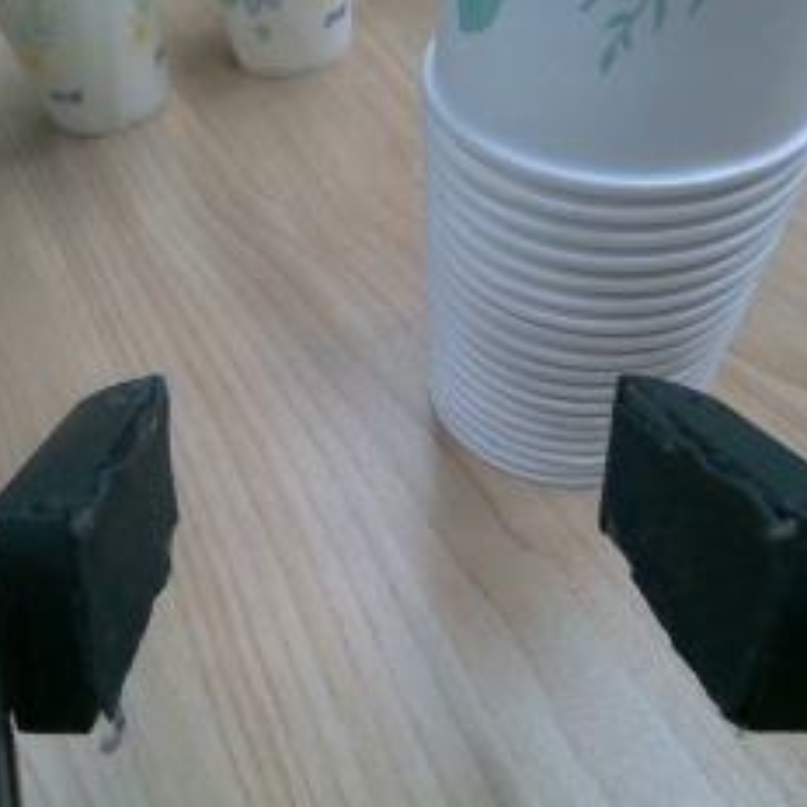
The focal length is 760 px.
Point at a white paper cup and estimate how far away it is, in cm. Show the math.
Location: (286, 8)
Opposite edges: (227, 24), (353, 24)
Span in the image = 353 - 227 = 126 px
True span ≈ 5.2 cm
Depth = focal length × true span / span in the image = 760 × 5.2 / 126 = 31.4 cm
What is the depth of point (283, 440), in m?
0.210
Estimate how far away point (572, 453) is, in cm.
18.0
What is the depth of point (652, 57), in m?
0.105
